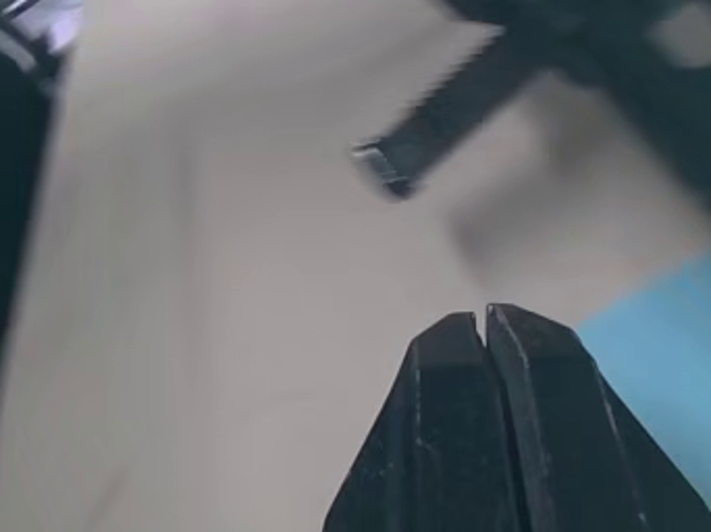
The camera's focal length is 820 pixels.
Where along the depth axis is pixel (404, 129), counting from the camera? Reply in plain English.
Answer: Somewhere near 6.0 inches.
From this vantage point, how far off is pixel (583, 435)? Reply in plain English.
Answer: 2.6 inches or so.
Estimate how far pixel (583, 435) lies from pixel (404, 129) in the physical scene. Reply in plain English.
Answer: The distance is about 3.7 inches.
